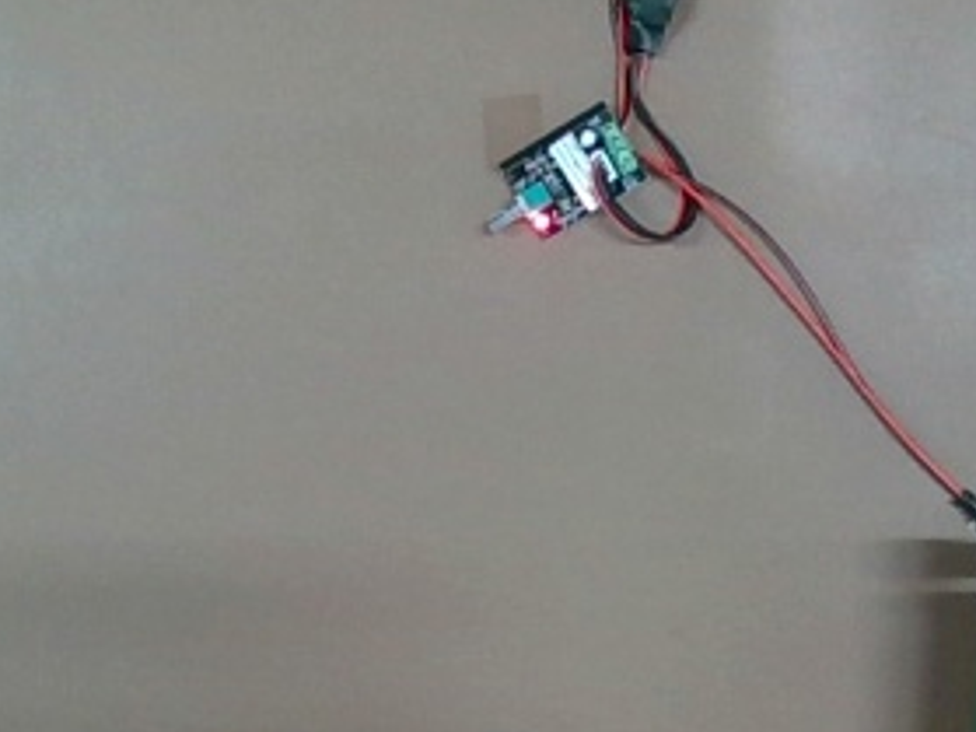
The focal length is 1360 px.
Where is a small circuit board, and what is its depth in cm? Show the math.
Position in the image: (582, 166)
Endpoints: (491, 222), (626, 141)
Span in pixels = √((626 - 491)² + (222 - 141)²) = 157 px
Actual span ≈ 6.3 cm
Distance = focal length · actual span / span in pixels = 1360 · 6.3 / 157 = 54.6 cm
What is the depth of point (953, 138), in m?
0.541
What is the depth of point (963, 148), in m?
0.541
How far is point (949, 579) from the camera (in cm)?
56.3
